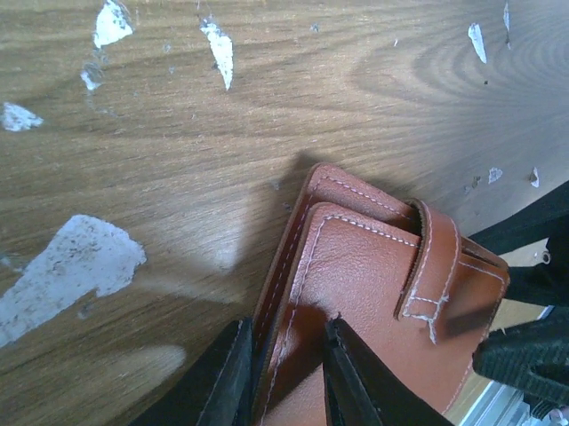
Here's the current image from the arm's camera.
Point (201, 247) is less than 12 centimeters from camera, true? yes
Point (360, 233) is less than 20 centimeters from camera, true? yes
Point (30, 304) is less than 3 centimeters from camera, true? no
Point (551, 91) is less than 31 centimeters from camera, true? yes
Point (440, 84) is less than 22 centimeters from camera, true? yes
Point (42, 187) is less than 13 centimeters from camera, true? yes
